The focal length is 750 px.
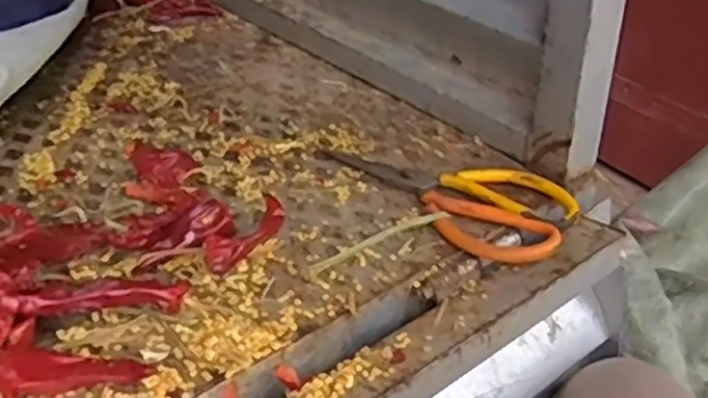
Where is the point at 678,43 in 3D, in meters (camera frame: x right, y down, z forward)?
(0.563, -0.271, 1.241)

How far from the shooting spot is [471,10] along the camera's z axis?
56.6 centimetres

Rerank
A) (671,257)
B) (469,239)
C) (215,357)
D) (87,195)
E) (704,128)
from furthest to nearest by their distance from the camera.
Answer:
(704,128), (671,257), (87,195), (469,239), (215,357)

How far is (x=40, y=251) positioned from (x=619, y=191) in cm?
126.5

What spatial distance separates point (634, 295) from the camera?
2.051 ft

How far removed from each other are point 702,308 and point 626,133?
2.890ft

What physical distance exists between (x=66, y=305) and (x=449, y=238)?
226 millimetres

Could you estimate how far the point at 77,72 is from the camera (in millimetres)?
720

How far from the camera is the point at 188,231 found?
470 millimetres

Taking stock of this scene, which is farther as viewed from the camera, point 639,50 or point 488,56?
point 639,50

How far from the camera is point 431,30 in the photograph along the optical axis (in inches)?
24.90

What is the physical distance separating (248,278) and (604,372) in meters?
0.25

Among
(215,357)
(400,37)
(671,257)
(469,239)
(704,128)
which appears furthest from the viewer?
(704,128)

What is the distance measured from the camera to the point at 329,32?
0.72m

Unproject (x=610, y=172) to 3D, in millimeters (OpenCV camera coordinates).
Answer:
(532, -54, 1504)

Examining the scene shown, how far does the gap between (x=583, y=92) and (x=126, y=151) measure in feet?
1.12

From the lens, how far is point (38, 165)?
22.85 inches

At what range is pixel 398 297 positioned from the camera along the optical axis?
46.0 cm

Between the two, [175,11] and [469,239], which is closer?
[469,239]

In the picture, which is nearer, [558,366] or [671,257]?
[558,366]

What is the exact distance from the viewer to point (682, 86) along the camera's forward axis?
128.5 centimetres

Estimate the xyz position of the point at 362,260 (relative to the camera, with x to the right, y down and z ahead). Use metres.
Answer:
(0.006, 0.039, 0.475)

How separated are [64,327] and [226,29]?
45.1 cm
